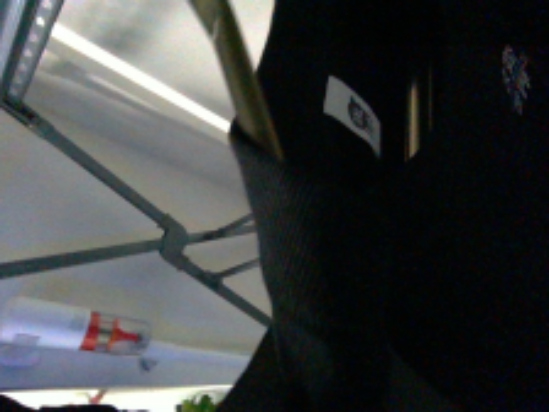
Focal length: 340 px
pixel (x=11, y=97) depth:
88 cm.
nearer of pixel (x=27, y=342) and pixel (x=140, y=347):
Pixel (x=27, y=342).
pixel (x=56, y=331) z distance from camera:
75 cm.
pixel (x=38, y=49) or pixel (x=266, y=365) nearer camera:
Pixel (x=266, y=365).
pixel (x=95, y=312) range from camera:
82 cm.
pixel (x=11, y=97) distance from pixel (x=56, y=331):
61 cm.
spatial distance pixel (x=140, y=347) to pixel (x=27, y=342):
25 cm.
